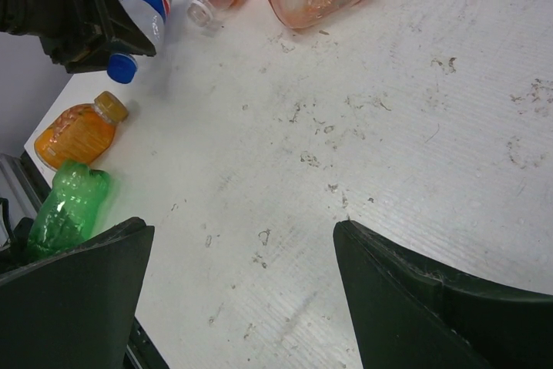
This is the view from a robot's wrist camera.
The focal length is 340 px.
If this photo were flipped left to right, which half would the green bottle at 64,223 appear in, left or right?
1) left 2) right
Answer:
2
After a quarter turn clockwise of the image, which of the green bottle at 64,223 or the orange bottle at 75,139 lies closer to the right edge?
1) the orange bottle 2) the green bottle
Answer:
1
